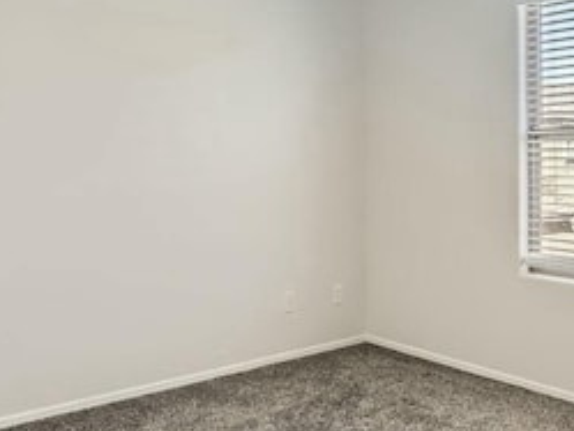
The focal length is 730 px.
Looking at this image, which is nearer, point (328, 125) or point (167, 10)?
point (167, 10)

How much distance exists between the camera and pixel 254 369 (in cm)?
436

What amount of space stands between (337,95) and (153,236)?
162 centimetres

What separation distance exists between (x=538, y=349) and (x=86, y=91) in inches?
108

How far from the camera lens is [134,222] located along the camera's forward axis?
3852mm

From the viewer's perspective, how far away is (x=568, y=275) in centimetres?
388

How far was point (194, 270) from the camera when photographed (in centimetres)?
411

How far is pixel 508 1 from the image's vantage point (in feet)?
13.0

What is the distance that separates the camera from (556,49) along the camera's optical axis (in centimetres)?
383

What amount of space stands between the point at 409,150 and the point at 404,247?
620 millimetres

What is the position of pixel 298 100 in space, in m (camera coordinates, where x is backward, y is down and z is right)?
(-4.55, -0.74, 0.07)

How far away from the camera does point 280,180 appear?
4484 mm

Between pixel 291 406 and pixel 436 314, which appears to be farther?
pixel 436 314

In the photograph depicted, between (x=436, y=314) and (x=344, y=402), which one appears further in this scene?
(x=436, y=314)

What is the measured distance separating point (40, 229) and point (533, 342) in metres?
2.65

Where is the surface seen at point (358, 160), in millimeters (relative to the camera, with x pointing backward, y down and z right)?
(-4888, -381, 478)

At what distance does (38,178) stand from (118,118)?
0.53 meters

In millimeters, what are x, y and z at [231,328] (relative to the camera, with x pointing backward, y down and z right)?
(-4297, 654, -328)

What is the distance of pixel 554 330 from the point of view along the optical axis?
12.8 ft

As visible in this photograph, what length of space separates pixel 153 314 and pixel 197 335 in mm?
318

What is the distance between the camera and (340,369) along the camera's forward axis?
4366 mm
